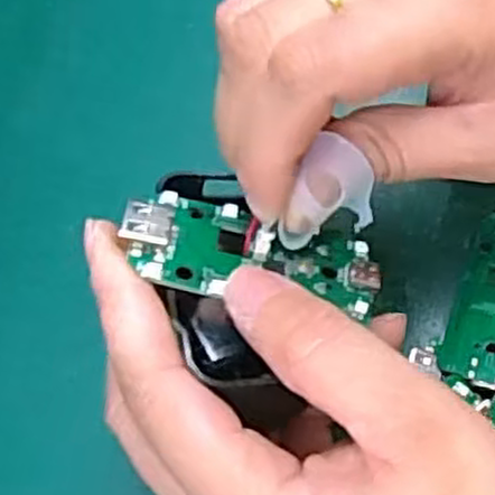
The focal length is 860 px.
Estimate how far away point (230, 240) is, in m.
0.209
